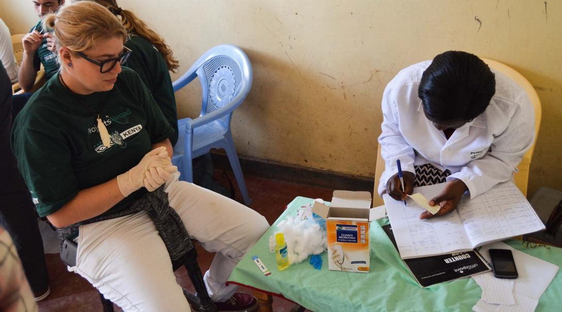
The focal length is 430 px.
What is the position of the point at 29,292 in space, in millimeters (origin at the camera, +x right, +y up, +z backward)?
(-346, -187, -595)

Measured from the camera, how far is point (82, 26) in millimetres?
1355

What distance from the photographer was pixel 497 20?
196cm

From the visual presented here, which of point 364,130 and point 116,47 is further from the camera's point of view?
point 364,130

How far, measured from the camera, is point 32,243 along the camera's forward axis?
218 centimetres

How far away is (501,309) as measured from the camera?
117cm

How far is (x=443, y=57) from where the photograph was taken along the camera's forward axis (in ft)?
4.80

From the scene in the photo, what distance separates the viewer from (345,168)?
2.79 meters

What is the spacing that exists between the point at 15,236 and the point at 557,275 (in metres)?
2.28

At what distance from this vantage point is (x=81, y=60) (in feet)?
4.54

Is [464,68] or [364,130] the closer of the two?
[464,68]

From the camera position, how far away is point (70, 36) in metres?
1.36

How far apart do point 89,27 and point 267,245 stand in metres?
0.92

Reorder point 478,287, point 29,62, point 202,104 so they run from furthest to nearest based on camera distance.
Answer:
1. point 202,104
2. point 29,62
3. point 478,287

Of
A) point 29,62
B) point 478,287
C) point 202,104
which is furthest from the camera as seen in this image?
point 202,104

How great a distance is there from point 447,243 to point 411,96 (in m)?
0.59

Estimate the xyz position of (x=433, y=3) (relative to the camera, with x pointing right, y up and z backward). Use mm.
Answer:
(719, 717, -2039)

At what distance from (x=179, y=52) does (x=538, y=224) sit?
92.8 inches

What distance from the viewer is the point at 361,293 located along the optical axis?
1262mm

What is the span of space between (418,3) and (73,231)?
1.79m

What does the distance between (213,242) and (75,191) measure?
0.56 m

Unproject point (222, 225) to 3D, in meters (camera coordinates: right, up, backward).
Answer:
(-0.23, -0.28, -1.73)

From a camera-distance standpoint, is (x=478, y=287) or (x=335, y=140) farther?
(x=335, y=140)
